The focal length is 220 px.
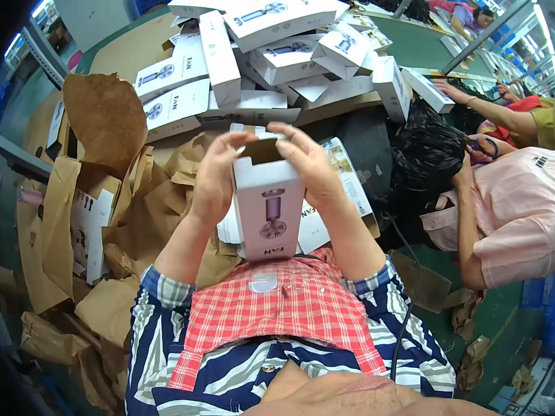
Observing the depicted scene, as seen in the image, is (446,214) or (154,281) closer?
(154,281)

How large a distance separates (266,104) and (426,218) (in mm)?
533

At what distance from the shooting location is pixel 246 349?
0.643 ft

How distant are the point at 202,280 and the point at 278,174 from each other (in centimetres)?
32.8

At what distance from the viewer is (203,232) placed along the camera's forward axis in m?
0.26

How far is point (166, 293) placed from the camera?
10.59 inches

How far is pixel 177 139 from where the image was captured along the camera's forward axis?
0.51m

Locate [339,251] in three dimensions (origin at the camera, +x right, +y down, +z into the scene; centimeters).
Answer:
(9.9, 7.1, 33.4)

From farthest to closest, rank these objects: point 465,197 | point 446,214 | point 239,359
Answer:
point 446,214
point 465,197
point 239,359

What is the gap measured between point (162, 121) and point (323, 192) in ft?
1.33

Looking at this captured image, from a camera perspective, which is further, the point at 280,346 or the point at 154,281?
the point at 154,281

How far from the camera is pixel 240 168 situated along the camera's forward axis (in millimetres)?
255

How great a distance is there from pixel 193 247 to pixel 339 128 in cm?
50.5

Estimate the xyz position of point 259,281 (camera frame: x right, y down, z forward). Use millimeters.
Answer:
(-30, 113, 316)

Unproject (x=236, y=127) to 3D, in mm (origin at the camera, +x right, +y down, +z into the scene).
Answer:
(-93, -175, 444)

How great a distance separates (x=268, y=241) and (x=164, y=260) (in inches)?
7.16

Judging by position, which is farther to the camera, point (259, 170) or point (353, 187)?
point (353, 187)

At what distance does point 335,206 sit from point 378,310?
16.5cm

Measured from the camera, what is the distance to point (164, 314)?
0.836 feet

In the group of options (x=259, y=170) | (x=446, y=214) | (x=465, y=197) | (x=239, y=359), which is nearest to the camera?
(x=239, y=359)

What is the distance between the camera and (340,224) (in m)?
0.30

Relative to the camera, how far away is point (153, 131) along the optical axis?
0.44 metres

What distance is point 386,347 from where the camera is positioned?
175 mm
